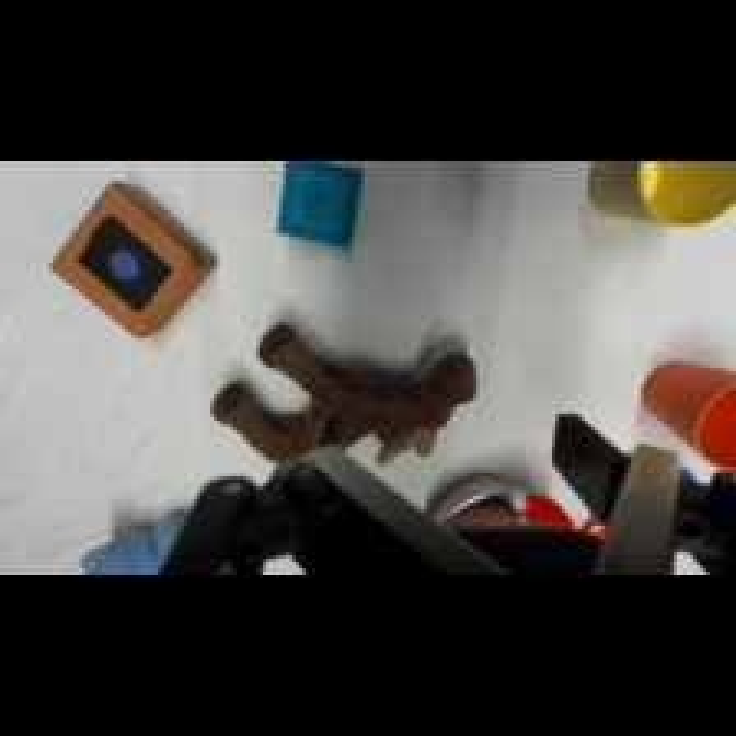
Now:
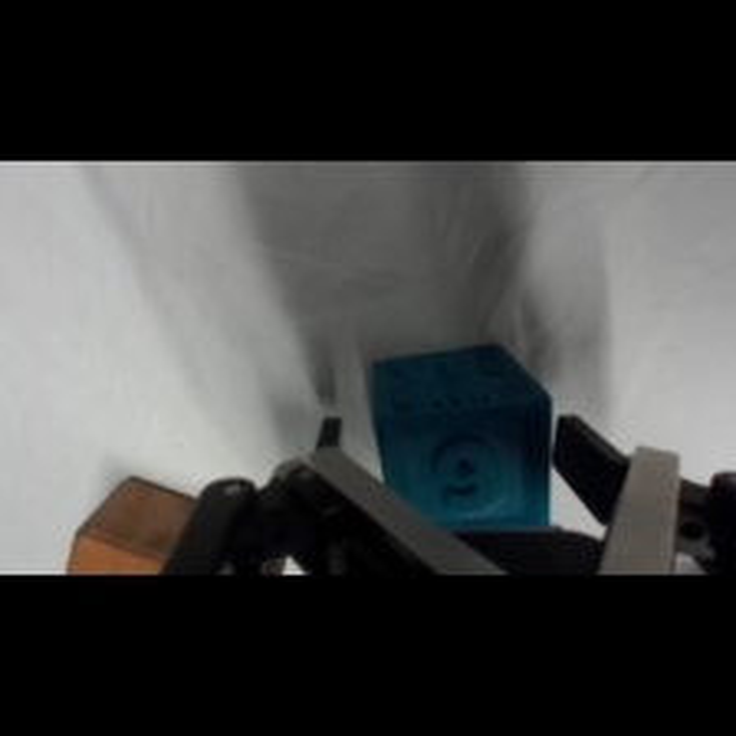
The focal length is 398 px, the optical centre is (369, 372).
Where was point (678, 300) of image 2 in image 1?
[445, 188]
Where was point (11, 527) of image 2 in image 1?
[50, 195]
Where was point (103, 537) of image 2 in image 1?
[124, 190]
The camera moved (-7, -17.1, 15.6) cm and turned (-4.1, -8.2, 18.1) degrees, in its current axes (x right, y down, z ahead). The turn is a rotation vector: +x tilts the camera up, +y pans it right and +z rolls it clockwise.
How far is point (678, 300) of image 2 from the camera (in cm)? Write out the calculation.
Match in image 1: (445, 188)
Lens distortion: small
With the camera's turn undone = (445, 188) rotated by (4.1, 8.2, -18.1) degrees = (438, 122)
Parallax in x = 438 - 678 = -240 px
Pixels from centre = 438 - 369 = 69 px
Depth = (focal length · move right - pixels from centre · move ahead) / parallax = (398 · (-7) - 69 · 15.6) / (-240) = (-2786 - 1076.4) / (-240) = -3862.4 / (-240) = 16.1 cm
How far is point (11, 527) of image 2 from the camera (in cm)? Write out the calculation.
Match in image 1: (50, 195)
Lens distortion: small
With the camera's turn undone = (50, 195) rotated by (4.1, 8.2, -18.1) degrees = (89, 273)
Parallax in y = 273 - 527 = -254 px
Pixels from centre = 273 - 372 = -99 px
Depth = (focal length · move down - pixels from centre · move ahead) / parallax = (398 · (-17.1) - (-99) · 15.6) / (-254) = (-6805.8 - (-1544.4)) / (-254) = -5261.4 / (-254) = 20.7 cm
